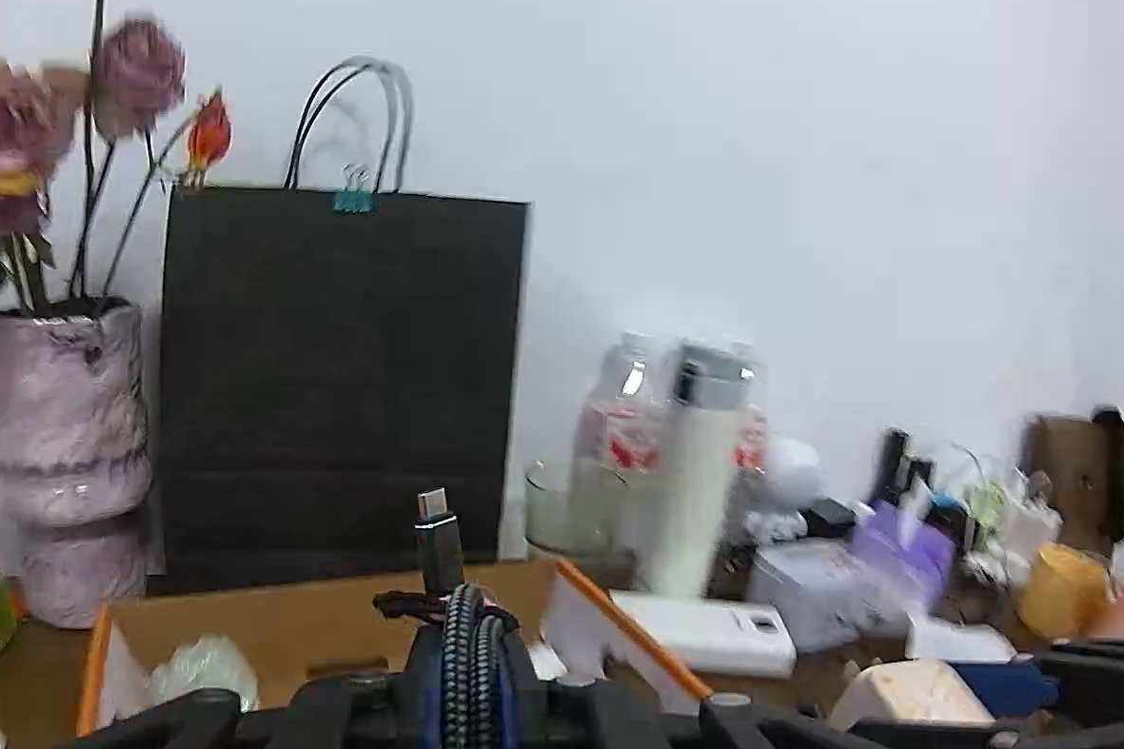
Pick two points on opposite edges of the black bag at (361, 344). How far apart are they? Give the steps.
Real span ≈ 24.8 cm
Edge pixels: (160, 335), (514, 352)
Span in the image = √((514 - 160)² + (352 - 335)²) = 354 px
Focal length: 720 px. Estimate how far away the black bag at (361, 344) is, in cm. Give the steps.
Distance = focal length × real span / span in the image = 720 × 24.8 / 354 = 50.4 cm
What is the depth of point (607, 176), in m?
0.59
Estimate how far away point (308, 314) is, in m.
0.47
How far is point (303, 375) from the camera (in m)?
0.48
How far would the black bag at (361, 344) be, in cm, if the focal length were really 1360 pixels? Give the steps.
Distance = focal length × real span / span in the image = 1360 × 24.8 / 354 = 95.3 cm
